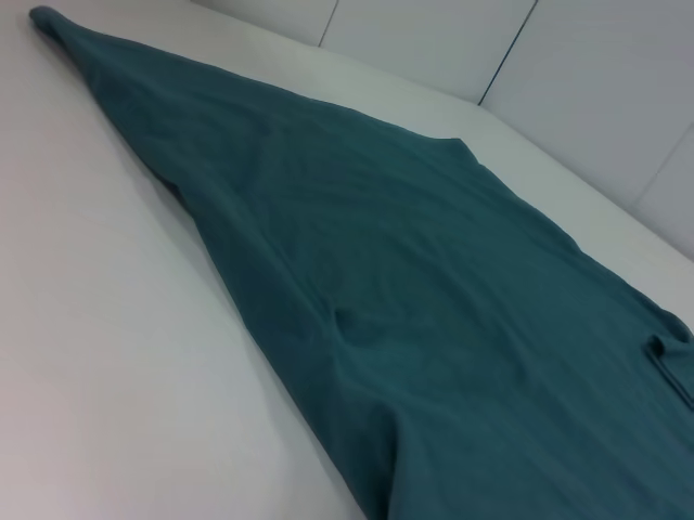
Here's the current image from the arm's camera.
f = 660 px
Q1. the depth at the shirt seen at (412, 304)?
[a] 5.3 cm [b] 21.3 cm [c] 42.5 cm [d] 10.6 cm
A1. [c] 42.5 cm

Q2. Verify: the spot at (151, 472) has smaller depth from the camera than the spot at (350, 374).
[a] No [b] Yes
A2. [b] Yes

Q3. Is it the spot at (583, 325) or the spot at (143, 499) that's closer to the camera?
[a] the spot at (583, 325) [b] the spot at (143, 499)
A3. [b] the spot at (143, 499)

